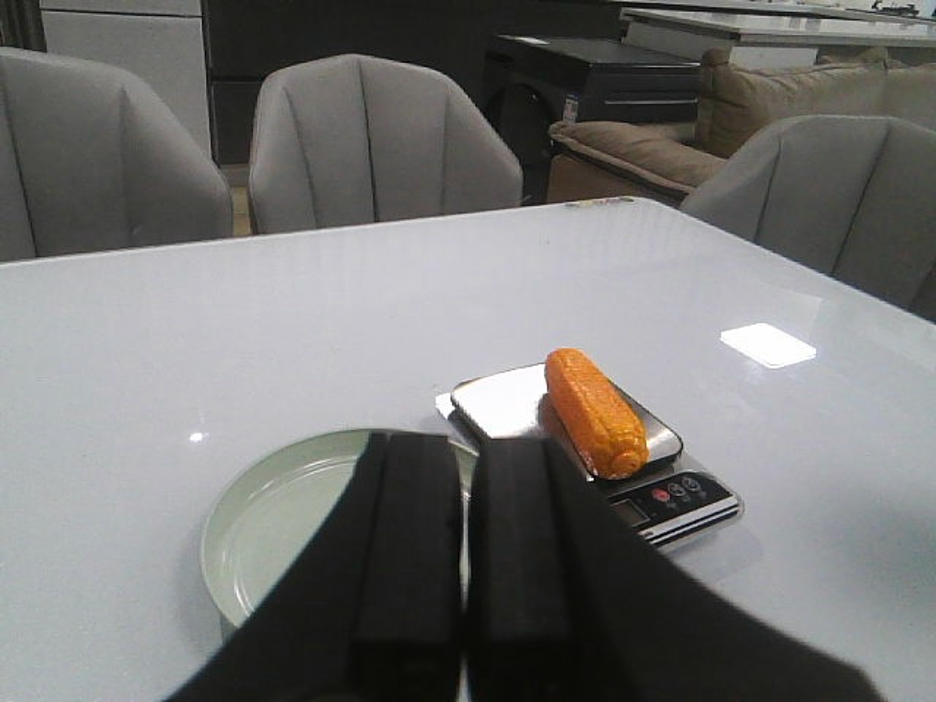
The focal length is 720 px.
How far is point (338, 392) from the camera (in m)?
0.614
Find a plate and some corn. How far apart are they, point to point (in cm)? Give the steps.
Plate: at (274, 505), depth ≈ 46.8 cm
Corn: at (603, 424), depth ≈ 47.7 cm
Gap across the image ≈ 22.2 cm
Depth gap = 47.7 - 46.8 = 0.9 cm
Total distance = sqrt(gap across the image^2 + depth gap^2) = sqrt(22.2^2 + 0.9^2) = 22.2 cm
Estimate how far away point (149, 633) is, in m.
0.390
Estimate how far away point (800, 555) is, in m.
0.488
